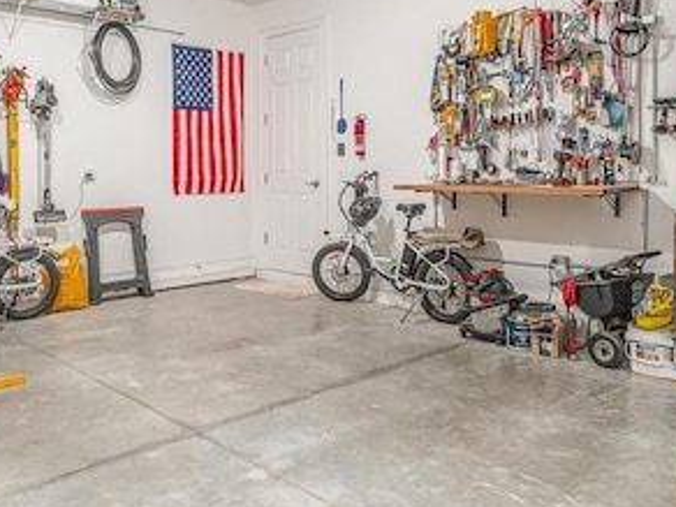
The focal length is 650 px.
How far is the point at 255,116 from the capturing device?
751 cm

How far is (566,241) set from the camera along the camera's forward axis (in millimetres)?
5234

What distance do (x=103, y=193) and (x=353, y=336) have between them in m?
3.09

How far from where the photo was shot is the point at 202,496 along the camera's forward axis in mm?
2585

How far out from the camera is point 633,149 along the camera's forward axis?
4.77 m

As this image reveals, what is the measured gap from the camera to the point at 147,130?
6.67m

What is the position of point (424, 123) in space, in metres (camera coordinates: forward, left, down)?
(5.97, -0.79, -1.22)

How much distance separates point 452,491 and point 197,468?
1024 mm

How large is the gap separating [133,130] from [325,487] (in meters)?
4.91

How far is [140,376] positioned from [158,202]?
127 inches

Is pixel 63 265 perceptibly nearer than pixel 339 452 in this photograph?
No

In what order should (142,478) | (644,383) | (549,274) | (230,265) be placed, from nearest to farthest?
(142,478), (644,383), (549,274), (230,265)

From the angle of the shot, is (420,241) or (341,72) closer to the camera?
(420,241)

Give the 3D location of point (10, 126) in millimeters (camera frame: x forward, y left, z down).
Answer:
(5583, 2958, -1150)

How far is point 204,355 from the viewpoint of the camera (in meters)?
4.45

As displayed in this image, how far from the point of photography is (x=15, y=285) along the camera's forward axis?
5.18 m

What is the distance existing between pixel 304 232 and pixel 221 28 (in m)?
2.54

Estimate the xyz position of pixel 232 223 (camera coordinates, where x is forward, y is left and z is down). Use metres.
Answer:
(7.52, 1.24, -0.38)

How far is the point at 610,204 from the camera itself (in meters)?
4.99

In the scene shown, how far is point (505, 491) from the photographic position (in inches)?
105

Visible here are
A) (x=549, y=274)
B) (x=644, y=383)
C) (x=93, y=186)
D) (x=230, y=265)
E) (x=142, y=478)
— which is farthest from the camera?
(x=230, y=265)

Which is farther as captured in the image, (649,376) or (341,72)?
(341,72)

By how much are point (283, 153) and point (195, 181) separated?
104 centimetres
